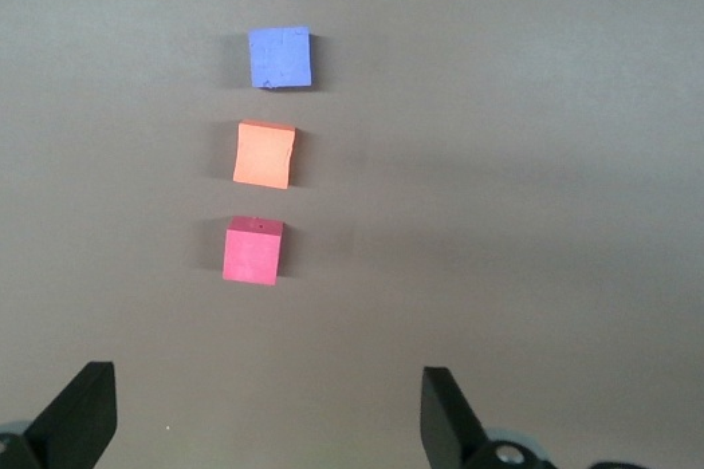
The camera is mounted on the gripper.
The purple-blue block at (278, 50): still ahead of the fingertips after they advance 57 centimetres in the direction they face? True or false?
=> false
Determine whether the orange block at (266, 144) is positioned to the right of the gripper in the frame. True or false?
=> false
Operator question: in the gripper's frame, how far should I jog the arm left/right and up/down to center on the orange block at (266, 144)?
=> To line the gripper up with the orange block at (266, 144) in its own frame, it should move 2.8 centimetres left and 8.7 centimetres up.
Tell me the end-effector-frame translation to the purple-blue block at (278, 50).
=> It's 1.5 centimetres left, 18.3 centimetres up and 38.5 centimetres forward in the gripper's frame.
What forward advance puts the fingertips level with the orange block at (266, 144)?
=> Around 39.9 centimetres to go.
